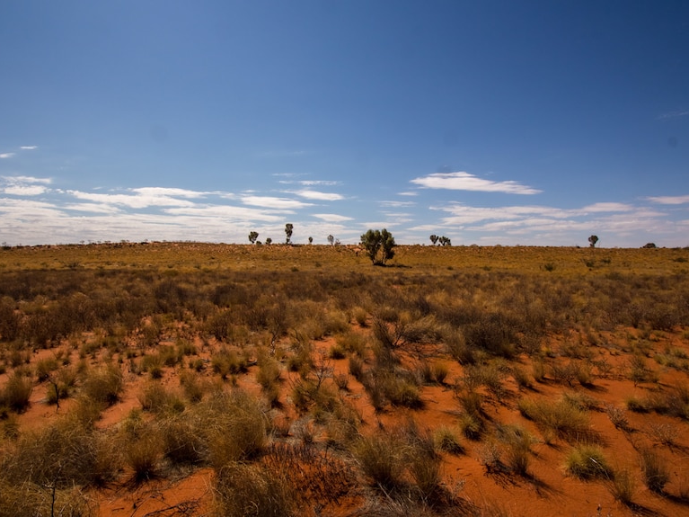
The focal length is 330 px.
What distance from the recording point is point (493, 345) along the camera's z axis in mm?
8688

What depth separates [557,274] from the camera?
27.1 meters

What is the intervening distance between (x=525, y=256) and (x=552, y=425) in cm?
4998

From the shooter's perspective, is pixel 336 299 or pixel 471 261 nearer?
pixel 336 299

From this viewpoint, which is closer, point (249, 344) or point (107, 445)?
point (107, 445)

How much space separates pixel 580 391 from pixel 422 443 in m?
4.22

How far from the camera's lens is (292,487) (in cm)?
354

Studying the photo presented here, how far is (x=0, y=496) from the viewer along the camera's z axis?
2.87m

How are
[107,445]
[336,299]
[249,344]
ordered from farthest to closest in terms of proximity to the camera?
1. [336,299]
2. [249,344]
3. [107,445]

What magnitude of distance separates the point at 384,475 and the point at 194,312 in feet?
34.1

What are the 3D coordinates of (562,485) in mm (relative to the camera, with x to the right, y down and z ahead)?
(2538, 2656, 3970)

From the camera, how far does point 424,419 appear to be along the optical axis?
549 cm

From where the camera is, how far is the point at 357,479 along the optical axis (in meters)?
3.87

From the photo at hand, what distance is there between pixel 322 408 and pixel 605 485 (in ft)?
12.3

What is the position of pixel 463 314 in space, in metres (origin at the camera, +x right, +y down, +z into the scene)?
(3.85, 1.82, 10.95)

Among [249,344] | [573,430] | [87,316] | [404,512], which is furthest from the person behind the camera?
[87,316]

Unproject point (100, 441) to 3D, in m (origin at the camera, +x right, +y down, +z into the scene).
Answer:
(-3.09, 2.32, 4.14)

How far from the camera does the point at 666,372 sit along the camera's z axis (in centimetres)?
748

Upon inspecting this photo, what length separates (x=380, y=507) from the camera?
11.0 feet

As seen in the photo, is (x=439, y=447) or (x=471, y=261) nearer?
(x=439, y=447)

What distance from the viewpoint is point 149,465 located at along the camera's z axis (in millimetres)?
4011

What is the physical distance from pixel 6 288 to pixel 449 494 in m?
22.4

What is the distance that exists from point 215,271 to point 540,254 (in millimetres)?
47372
